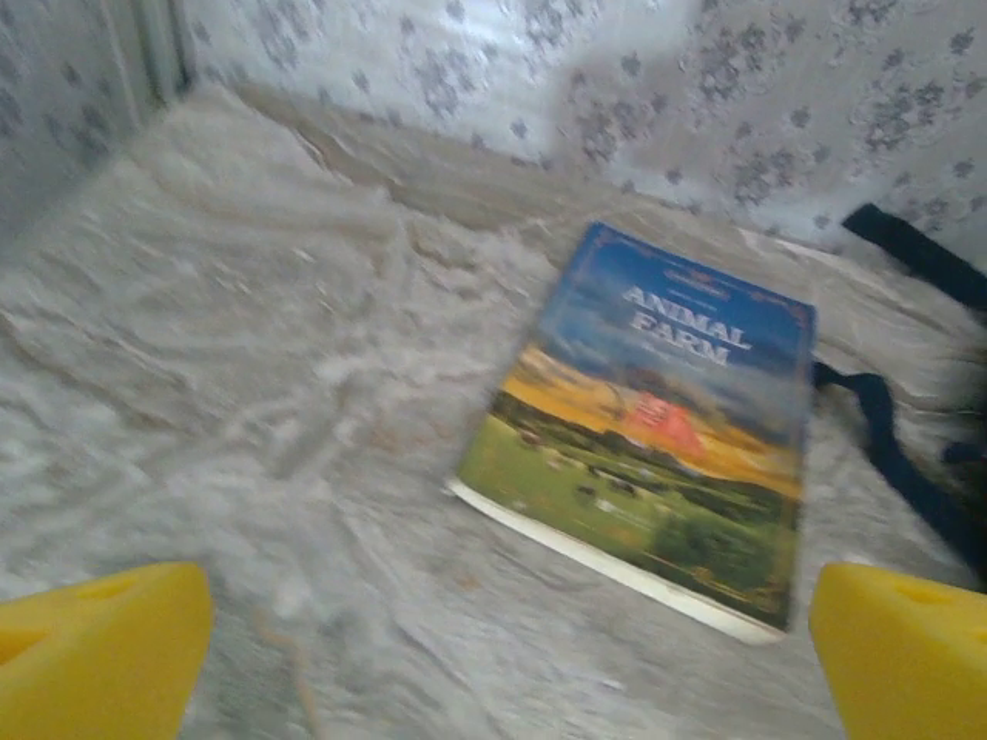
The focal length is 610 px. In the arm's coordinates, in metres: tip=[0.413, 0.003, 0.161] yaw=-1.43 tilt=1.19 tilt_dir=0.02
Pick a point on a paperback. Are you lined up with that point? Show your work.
Paperback: at (656, 418)
Where the gripper would land if lowered vertically: below the image
Error right in the image ≈ 0.112 m
Error up in the image ≈ 0.142 m
Image right, in the arm's axes = (cos(yaw), sin(yaw)) = (cos(-1.43), sin(-1.43)) = (0.140, -0.990)
Image up, in the arm's axes = (-sin(yaw), cos(yaw)) = (0.990, 0.140)
Move = error right × image right + error up × image up = 0.112 × (0.140, -0.990) + 0.142 × (0.990, 0.140) = (0.156, -0.091) m
New position = tip + move = (0.413, 0.003) + (0.156, -0.091) = (0.569, -0.088) m
Distance to move = √(0.156² + (-0.091)²) = 0.181 m
Lined up (within 0.02 m)? 0.181 ≥ 0.02, so no
